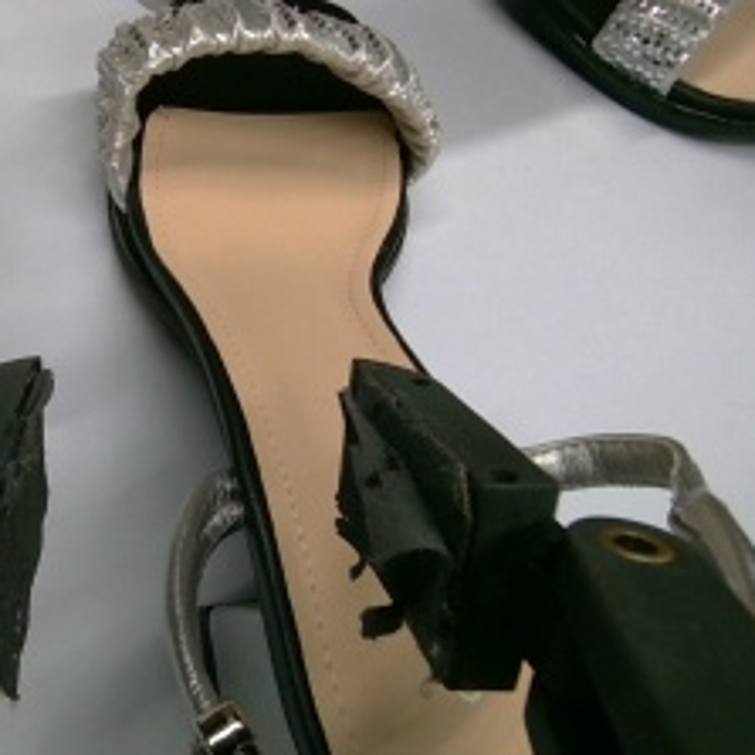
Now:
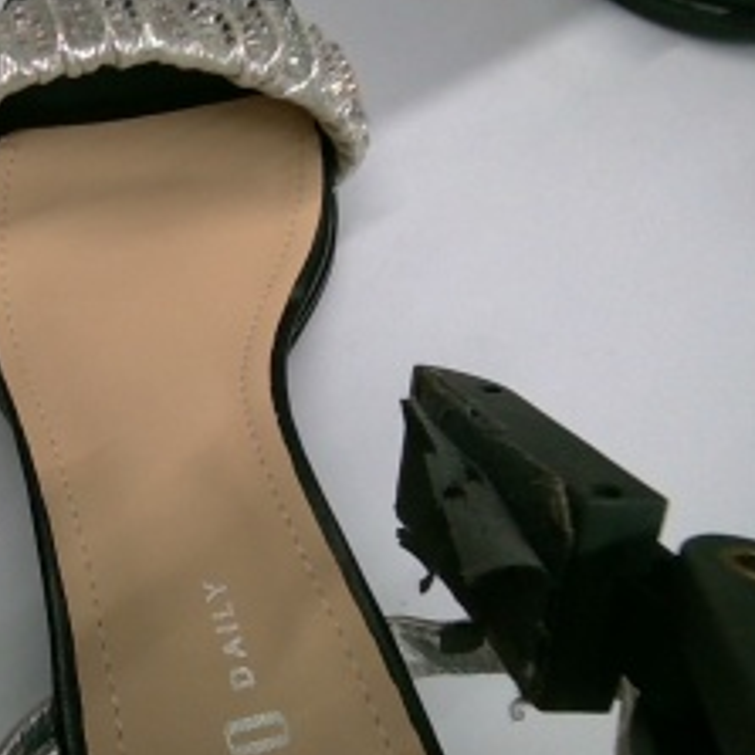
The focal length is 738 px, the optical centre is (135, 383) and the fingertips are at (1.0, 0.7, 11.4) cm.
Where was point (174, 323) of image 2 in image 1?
[292, 256]
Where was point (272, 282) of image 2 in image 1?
[364, 239]
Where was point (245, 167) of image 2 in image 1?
[342, 159]
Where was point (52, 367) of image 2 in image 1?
[203, 268]
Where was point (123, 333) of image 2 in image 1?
[254, 256]
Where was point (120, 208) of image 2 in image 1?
[247, 172]
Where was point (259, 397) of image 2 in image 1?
[371, 315]
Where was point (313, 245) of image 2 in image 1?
[395, 220]
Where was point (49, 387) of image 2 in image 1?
[207, 284]
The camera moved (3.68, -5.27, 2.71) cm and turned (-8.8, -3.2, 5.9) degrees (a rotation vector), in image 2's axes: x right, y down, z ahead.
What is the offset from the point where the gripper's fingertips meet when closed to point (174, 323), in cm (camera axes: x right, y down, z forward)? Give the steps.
Match in image 1: (292, 256)
Lens distortion: small
Without the rotation = (292, 256) rotated by (8.8, 3.2, -5.9) degrees = (322, 114)
Parallax in y = 114 − 323 = -209 px
Pixels from centre = 114 − 383 = -269 px
Depth = (focal length × move down − pixels from centre × move ahead) ÷ parallax = (738 × (-5.27) − (-269) × 2.71) ÷ (-209) = (-3889.26 − (-728.99)) ÷ (-209) = -3160.27 ÷ (-209) = 15.1 cm
Right of the camera = (x − centre x) × depth ÷ focal length = (174 − 135) × 15.1 ÷ 738 = 0.8 cm
Down from the camera = (y − centre y) × depth ÷ focal length = (323 − 383) × 15.1 ÷ 738 = -1.2 cm
Offset = (right, down, depth) − fingertips = (0.8, -1.2, 15.1) − (1.0, 0.7, 11.4) = (-0.2, -1.9, 3.7) cm
Between the fingers? no
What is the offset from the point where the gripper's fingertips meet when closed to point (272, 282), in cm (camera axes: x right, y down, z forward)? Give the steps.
Match in image 1: (364, 239)
Lens distortion: small
Without the rotation = (364, 239) rotated by (8.8, 3.2, -5.9) degrees = (399, 86)
Parallax in y = 86 − 282 = -196 px
Pixels from centre = 86 − 383 = -297 px
Depth = (focal length × move down − pixels from centre × move ahead) ÷ parallax = (738 × (-5.27) − (-297) × 2.71) ÷ (-196) = (-3889.26 − (-804.87)) ÷ (-196) = -3084.39 ÷ (-196) = 15.7 cm
Right of the camera = (x − centre x) × depth ÷ focal length = (272 − 135) × 15.7 ÷ 738 = 2.9 cm
Down from the camera = (y − centre y) × depth ÷ focal length = (282 − 383) × 15.7 ÷ 738 = -2.1 cm
Offset = (right, down, depth) − fingertips = (2.9, -2.1, 15.7) − (1.0, 0.7, 11.4) = (1.9, -2.8, 4.3) cm
Between the fingers? no
